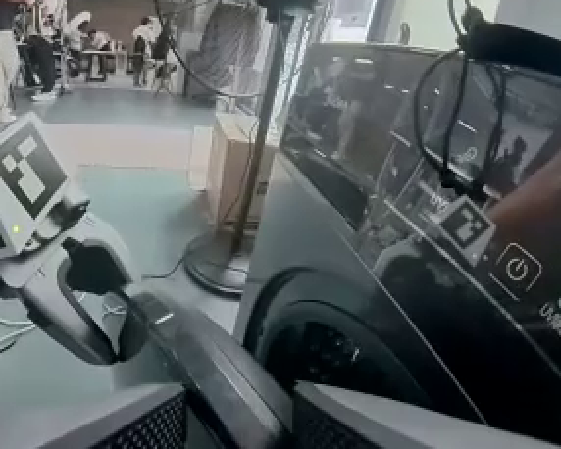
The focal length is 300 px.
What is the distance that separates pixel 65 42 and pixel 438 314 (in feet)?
15.060

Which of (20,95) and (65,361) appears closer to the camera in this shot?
(65,361)

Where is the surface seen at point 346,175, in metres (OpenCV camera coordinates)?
(0.050, -0.037, 0.223)

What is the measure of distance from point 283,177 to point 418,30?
4.944 feet

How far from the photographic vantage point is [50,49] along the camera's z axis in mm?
2653

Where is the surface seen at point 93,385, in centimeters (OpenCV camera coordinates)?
(-49.5, 43.4, 63.2)

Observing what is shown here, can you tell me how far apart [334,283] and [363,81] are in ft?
0.506

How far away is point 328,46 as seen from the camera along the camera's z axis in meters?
0.254

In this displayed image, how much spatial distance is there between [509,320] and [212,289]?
103.4 cm

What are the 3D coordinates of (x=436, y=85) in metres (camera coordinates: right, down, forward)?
(0.085, -0.075, 0.148)

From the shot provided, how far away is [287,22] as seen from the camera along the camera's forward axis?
78.0 centimetres

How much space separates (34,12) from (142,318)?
4.339 meters

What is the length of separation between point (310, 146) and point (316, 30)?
236.8 cm

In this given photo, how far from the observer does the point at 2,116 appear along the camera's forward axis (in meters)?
2.171

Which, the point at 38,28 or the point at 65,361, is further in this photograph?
the point at 38,28

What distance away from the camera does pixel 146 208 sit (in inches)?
55.58

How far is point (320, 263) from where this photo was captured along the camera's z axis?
25.3cm

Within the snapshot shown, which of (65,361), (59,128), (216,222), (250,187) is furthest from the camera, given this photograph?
(59,128)

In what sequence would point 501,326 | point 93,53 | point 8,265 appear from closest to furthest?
point 501,326
point 8,265
point 93,53

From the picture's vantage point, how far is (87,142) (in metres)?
1.979

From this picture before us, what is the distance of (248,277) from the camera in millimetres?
447

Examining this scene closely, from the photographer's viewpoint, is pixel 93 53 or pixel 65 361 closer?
pixel 65 361

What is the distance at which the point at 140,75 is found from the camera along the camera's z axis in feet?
12.457
